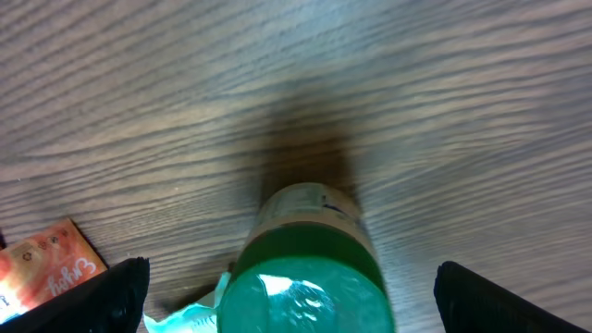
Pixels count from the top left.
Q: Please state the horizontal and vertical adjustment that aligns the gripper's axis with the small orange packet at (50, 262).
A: Left by 14.4 centimetres and down by 5.4 centimetres.
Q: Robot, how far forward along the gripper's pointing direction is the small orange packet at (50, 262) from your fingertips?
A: 6.3 centimetres.
